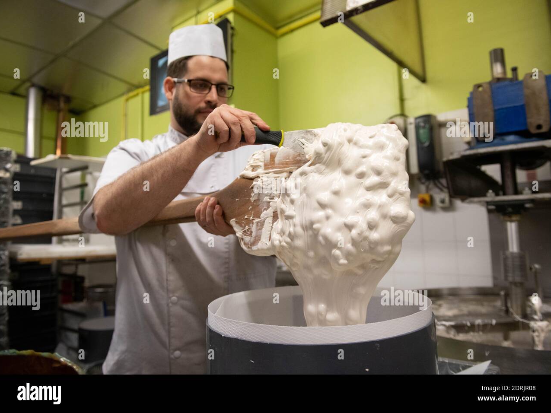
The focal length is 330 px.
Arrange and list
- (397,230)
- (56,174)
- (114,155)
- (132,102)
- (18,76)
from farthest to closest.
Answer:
(56,174) → (132,102) → (18,76) → (114,155) → (397,230)

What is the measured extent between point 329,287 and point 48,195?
3.06m

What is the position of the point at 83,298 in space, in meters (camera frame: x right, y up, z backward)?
(-1.69, -0.81, -2.89)

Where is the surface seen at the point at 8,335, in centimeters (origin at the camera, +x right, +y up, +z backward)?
(-198, -96, -245)

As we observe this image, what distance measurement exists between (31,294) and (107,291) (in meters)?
0.64

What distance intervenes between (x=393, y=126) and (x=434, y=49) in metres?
1.63

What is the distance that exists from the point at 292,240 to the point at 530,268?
1325 millimetres

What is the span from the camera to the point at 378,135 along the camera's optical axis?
24.9 inches

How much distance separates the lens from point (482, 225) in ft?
6.07

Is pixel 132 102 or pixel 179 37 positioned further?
pixel 132 102

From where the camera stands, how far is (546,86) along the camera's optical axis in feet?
4.16

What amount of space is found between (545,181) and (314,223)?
1666mm

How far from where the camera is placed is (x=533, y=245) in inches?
66.2

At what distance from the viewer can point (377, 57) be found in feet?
4.46

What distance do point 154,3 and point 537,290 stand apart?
1.96 m

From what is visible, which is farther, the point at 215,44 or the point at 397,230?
the point at 215,44

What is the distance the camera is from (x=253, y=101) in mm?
1089

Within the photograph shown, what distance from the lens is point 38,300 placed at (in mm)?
2712

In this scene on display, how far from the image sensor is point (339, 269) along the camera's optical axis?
2.04 feet

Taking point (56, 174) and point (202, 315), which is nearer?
point (202, 315)

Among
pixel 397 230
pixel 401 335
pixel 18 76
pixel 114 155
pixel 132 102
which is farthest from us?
pixel 132 102

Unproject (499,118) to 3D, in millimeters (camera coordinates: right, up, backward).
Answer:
(925, 364, -1351)

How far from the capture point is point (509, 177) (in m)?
1.32
